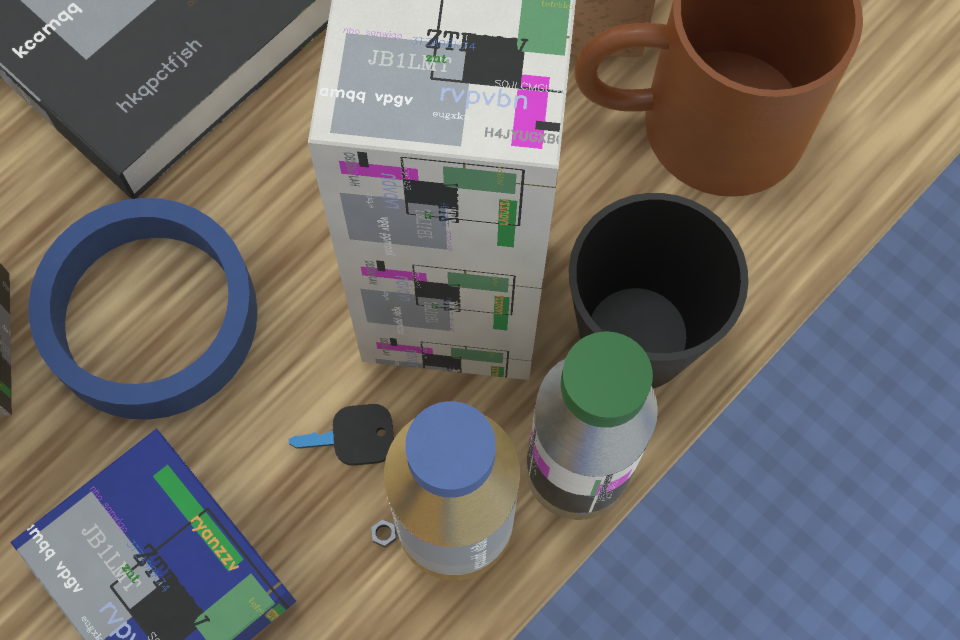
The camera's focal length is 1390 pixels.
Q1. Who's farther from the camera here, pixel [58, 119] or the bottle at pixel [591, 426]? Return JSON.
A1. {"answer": "pixel [58, 119]"}

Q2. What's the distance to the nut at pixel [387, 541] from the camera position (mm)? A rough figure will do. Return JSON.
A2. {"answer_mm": 581}

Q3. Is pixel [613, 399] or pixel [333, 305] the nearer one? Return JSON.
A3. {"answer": "pixel [613, 399]"}

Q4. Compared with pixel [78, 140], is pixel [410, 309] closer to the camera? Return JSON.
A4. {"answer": true}

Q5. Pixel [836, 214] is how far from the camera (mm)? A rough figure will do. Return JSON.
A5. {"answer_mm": 636}

